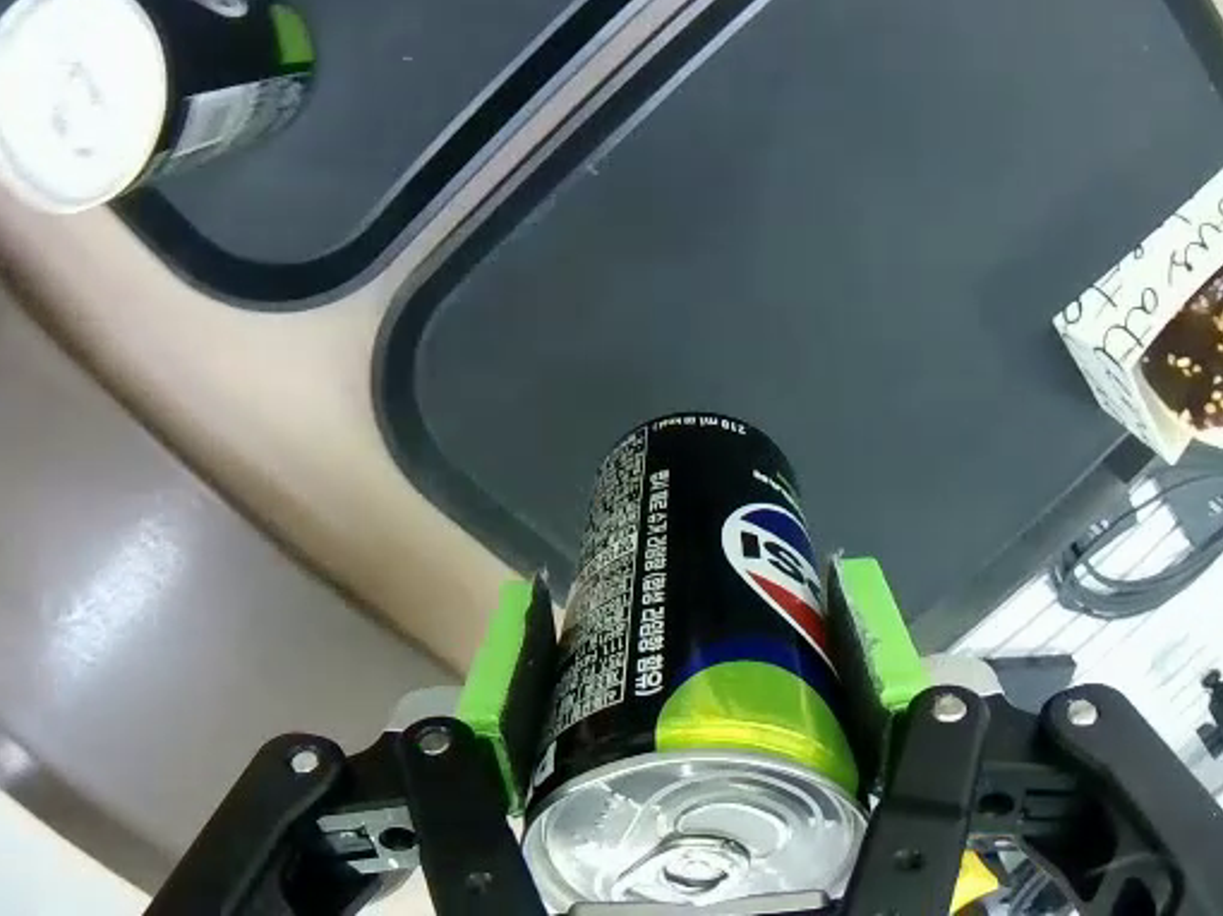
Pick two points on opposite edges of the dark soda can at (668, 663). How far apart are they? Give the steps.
Actual span: about 4.0 cm
Opposite edges: (555, 663), (833, 663)
Span in pixels = 833 - 555 = 278 px
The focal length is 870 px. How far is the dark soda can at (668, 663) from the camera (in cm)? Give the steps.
Distance from the camera = focal length * actual span / span in pixels = 870 * 4.0 / 278 = 12.5 cm
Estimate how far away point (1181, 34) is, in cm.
27.9
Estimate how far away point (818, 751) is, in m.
0.095
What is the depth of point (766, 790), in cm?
9.2
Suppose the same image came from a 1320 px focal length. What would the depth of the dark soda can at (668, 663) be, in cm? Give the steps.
Distance from the camera = focal length * actual span / span in pixels = 1320 * 4.0 / 278 = 19.0 cm
